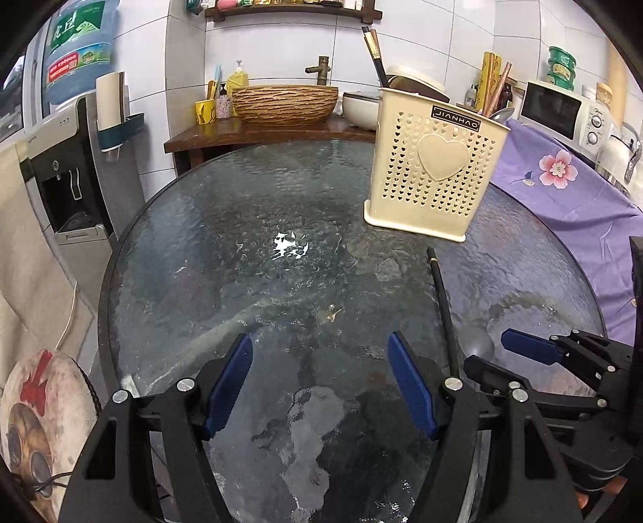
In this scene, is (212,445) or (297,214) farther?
(297,214)

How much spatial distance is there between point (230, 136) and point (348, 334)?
71.8 cm

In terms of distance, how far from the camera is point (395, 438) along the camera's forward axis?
0.391 feet

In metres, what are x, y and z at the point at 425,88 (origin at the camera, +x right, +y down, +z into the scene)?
(0.426, -0.746, 0.735)

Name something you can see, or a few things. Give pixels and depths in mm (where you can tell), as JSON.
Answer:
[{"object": "woven basin", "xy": [285, 102], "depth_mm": 621}, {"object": "black chopstick", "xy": [442, 297], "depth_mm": 202}, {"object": "purple floral cloth", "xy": [563, 188]}, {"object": "water dispenser", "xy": [68, 172]}, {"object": "cream utensil holder", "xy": [434, 169], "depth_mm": 221}, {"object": "pale spoon", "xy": [478, 342], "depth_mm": 171}]

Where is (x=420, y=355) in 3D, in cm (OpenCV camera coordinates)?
(7.3, 6.2, 16.4)

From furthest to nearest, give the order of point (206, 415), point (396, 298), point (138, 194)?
point (138, 194), point (396, 298), point (206, 415)

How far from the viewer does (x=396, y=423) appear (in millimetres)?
127

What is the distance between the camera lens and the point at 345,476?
10.2 cm

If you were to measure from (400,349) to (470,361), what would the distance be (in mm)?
82

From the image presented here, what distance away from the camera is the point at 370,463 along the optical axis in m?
0.108

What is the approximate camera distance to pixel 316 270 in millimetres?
222

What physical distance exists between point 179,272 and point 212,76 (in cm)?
112.4

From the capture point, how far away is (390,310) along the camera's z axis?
0.193 meters

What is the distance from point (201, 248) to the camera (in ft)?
0.771

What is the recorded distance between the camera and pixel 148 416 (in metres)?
0.056

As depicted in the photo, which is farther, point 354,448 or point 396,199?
point 396,199

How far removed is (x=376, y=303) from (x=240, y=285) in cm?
11.5
